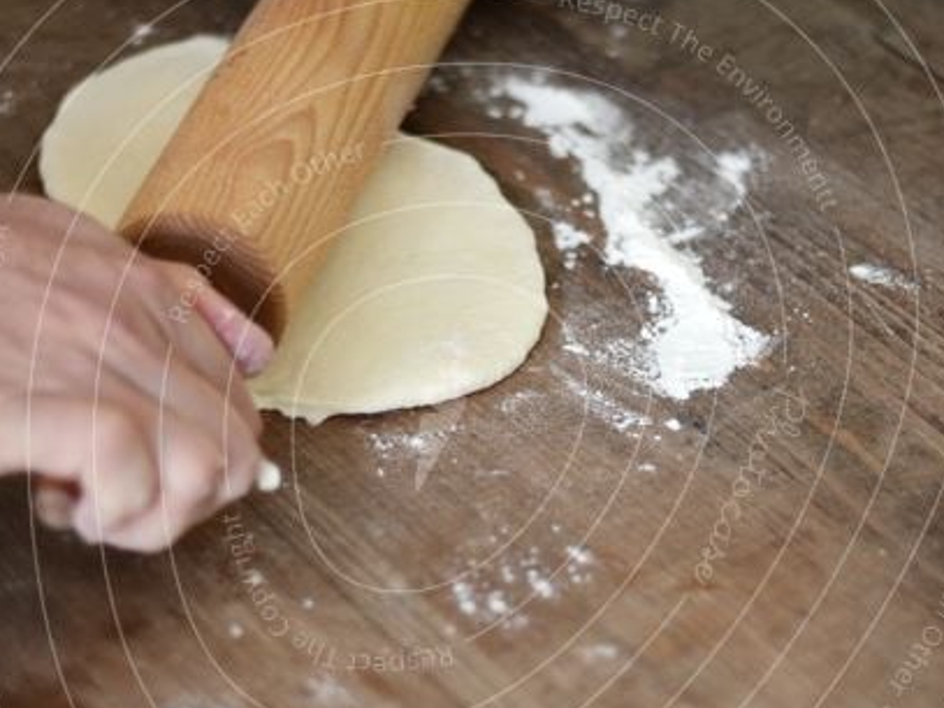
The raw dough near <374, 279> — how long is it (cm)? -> 18.7 cm
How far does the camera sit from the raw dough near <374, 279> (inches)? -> 39.2 in
